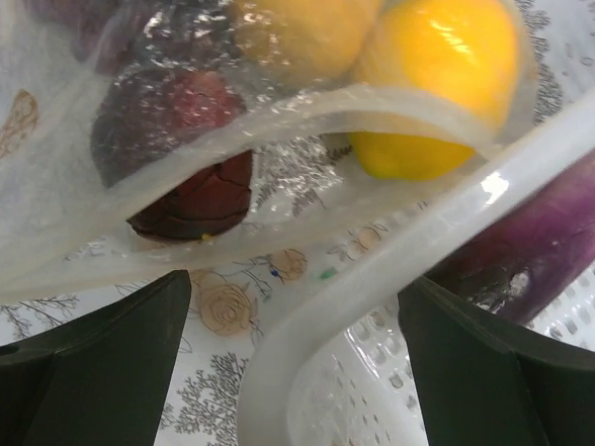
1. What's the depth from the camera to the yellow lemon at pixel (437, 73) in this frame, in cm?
14.8 cm
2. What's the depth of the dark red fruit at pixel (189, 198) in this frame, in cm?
14.4 cm
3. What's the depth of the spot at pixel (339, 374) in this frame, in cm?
20.8 cm
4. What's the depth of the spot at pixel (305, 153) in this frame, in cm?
20.2 cm
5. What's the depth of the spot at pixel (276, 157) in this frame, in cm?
20.0 cm
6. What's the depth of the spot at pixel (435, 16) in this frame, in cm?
14.9 cm
